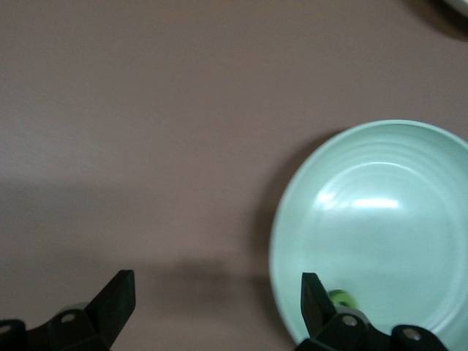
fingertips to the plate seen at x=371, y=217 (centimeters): 14
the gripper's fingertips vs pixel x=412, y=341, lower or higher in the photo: higher
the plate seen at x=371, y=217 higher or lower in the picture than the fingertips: higher
